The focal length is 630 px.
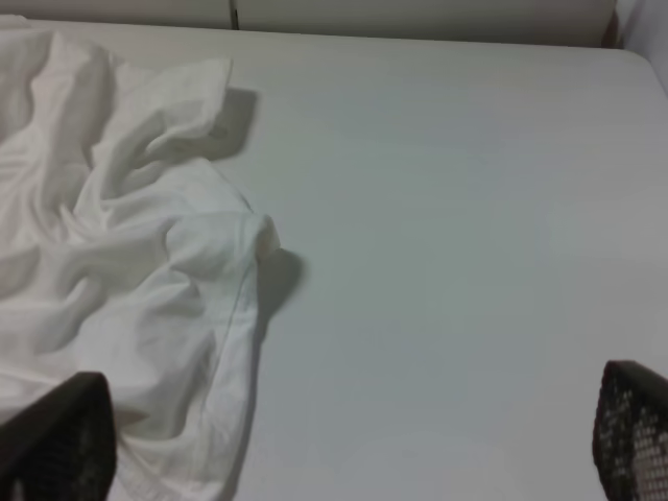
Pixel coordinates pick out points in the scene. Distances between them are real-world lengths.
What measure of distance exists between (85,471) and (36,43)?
1.613 ft

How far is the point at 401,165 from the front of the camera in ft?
1.722

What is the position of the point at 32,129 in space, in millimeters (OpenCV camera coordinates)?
(-238, -95, 503)

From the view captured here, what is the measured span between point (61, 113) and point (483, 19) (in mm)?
407

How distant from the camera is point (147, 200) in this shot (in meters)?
0.488

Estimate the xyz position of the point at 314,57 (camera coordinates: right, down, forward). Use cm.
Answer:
(-2.1, -18.4, 60.8)

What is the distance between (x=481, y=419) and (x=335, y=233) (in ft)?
0.529

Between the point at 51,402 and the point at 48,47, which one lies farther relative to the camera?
the point at 48,47

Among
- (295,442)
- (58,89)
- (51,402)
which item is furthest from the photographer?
(58,89)

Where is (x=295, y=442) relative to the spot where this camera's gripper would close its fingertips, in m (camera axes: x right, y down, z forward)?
(-0.025, 0.077, 0.238)

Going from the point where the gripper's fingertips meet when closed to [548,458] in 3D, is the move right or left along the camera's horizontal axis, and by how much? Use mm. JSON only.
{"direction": "right", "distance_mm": 123}

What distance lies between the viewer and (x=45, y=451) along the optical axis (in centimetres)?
9.9

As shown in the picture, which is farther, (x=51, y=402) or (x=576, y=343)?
(x=576, y=343)

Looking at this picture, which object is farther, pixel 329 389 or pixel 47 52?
pixel 47 52

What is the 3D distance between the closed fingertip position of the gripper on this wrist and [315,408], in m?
0.258

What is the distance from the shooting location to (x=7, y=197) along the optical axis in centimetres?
47.2

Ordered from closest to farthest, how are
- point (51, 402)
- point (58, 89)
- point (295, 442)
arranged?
point (51, 402) → point (295, 442) → point (58, 89)

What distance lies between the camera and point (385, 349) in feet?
1.358

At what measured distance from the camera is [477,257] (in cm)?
47.2

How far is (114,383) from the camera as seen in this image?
0.358m

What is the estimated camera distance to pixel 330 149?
52.1cm

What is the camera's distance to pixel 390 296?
1.442 feet

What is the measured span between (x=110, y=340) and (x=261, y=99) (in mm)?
266

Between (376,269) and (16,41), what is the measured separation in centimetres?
33.6

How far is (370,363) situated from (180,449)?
121 millimetres

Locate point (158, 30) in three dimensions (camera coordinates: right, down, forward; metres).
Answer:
(-0.175, -0.217, 0.631)

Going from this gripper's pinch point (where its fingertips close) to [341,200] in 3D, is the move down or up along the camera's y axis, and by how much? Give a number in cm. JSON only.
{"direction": "up", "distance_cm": 6.8}
